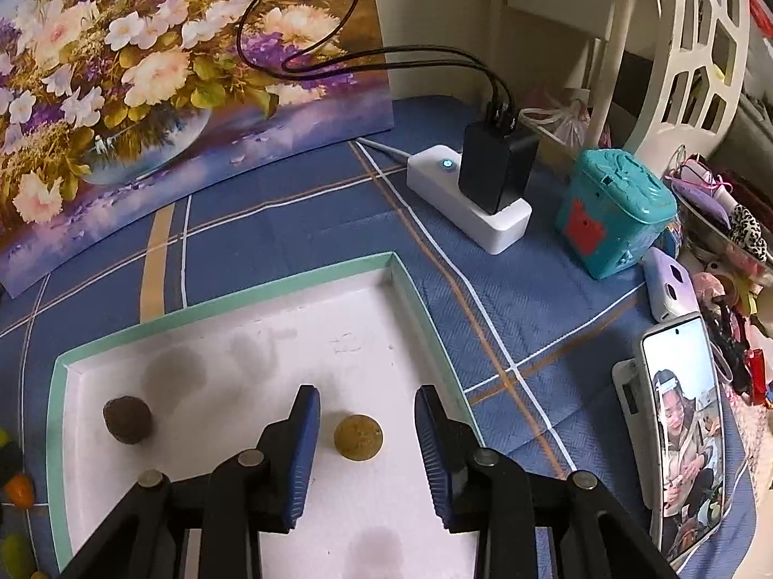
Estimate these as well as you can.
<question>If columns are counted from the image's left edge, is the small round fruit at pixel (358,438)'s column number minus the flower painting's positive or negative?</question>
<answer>Positive.</answer>
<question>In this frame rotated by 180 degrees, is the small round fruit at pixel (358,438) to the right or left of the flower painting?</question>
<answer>Left.</answer>
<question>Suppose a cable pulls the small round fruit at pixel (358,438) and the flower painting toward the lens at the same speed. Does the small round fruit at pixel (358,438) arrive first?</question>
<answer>Yes.</answer>
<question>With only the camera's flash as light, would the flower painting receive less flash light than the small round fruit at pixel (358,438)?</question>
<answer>Yes.</answer>
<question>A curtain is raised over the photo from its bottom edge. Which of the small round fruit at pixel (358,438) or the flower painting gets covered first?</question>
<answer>The small round fruit.</answer>
